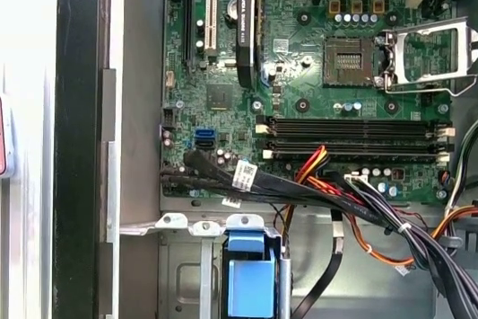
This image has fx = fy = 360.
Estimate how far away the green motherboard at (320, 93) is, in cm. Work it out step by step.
Actual span ≈ 24.1 cm
Edges: (164, 88), (449, 98)
Span in the image = √((449 − 164)² + (98 − 88)²) = 285 px
Distance = focal length × actual span / span in the image = 360 × 24.1 / 285 = 30.4 cm
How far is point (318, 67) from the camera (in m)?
0.302
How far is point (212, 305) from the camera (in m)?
0.171
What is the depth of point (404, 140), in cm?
29.6
